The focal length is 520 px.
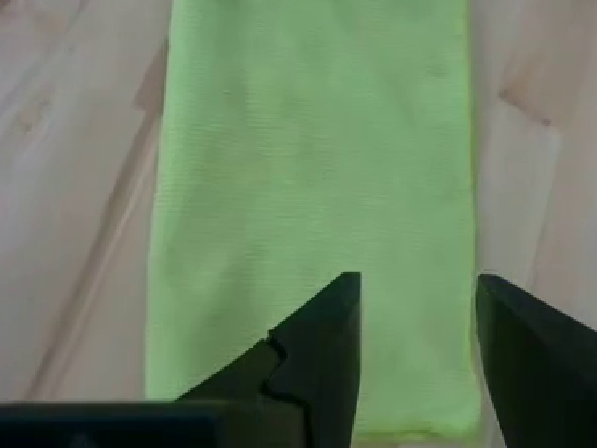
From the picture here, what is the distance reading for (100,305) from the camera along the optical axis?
8.26 inches

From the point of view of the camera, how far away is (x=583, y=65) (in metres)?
0.266

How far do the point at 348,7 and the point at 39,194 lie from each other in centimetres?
15.5

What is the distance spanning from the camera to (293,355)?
0.071 metres

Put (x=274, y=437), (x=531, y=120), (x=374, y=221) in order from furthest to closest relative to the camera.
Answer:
(x=531, y=120) > (x=374, y=221) > (x=274, y=437)

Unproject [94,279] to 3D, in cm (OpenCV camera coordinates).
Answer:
(-7.6, 2.1, 21.1)

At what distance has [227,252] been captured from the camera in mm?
221

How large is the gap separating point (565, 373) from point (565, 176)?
22.4cm

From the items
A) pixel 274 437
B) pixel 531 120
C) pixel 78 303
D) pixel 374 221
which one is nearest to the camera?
pixel 274 437

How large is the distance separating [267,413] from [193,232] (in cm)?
17.6

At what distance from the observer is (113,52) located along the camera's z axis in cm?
22.3

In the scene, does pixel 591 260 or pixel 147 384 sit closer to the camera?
pixel 147 384

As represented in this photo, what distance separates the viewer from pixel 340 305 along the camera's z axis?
0.290ft

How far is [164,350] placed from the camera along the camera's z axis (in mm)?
212

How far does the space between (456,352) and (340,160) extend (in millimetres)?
102

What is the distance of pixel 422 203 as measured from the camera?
239 millimetres

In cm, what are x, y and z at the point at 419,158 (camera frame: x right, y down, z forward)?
(5.7, -3.1, 24.1)

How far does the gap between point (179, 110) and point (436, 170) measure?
118 mm

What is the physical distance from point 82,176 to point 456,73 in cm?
17.5

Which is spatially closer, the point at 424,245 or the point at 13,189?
the point at 13,189

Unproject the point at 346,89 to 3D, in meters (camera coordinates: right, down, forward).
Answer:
(0.023, -0.062, 0.239)

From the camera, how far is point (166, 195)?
8.62 inches
